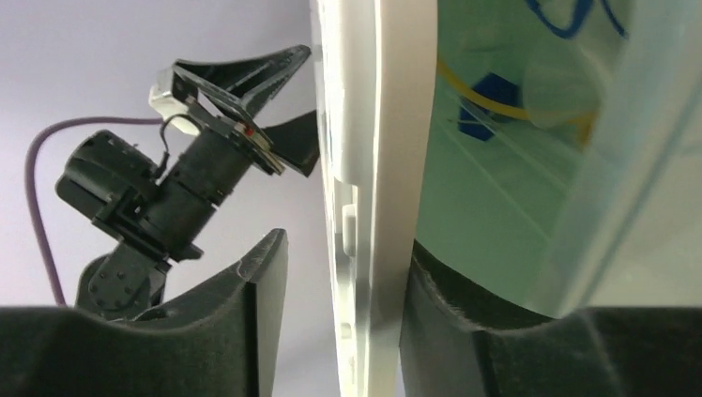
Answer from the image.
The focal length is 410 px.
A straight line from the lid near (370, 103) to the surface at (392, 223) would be 0.031 metres long.
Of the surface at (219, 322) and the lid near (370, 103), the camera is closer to the surface at (219, 322).
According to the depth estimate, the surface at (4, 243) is 0.514 metres from the camera.
